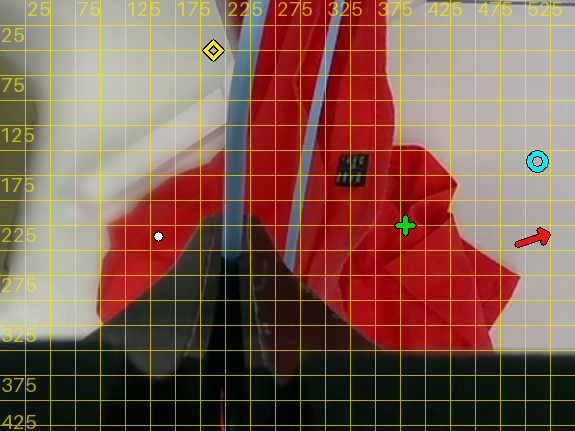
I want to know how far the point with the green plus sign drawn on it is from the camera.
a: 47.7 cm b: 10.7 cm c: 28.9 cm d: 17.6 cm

a

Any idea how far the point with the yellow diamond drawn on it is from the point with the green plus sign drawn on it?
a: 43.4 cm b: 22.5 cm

b

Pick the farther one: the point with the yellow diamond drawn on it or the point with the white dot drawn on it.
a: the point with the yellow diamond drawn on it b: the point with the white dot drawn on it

a

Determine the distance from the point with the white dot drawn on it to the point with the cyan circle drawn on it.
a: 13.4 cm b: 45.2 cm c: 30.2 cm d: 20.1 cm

c

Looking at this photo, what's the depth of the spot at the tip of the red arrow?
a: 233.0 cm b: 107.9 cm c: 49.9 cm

c

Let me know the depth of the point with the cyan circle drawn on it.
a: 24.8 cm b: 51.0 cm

b

